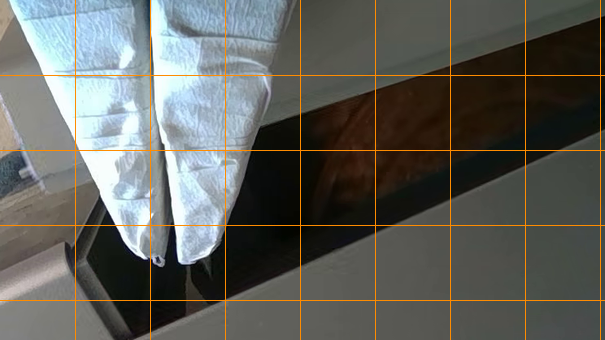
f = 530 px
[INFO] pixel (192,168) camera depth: 10.0 centimeters
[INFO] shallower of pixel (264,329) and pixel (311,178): pixel (264,329)
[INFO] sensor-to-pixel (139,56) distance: 8.4 centimeters
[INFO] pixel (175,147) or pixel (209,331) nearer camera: pixel (175,147)
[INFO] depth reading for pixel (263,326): 14.1 centimeters
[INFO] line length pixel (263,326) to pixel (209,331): 1.5 centimeters
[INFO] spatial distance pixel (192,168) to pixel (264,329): 6.1 centimeters
